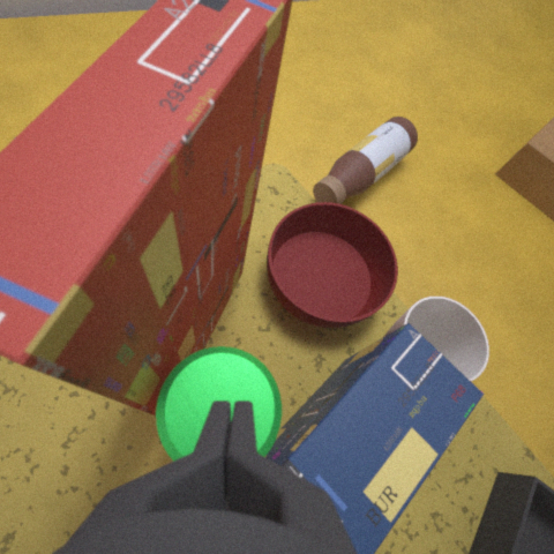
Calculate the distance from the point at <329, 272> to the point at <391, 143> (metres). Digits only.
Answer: 0.15
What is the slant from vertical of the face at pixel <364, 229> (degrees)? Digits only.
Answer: 5
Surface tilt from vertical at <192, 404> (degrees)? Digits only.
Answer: 90
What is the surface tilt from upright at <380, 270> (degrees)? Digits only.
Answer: 12
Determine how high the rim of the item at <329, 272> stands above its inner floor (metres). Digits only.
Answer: 0.04
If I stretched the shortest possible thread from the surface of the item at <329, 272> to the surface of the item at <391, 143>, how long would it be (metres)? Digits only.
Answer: 0.01
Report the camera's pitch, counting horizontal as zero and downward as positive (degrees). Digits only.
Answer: 64
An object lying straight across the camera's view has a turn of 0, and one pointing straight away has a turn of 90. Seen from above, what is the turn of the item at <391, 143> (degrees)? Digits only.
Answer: 46
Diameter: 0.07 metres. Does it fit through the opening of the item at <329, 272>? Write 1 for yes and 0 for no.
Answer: 1
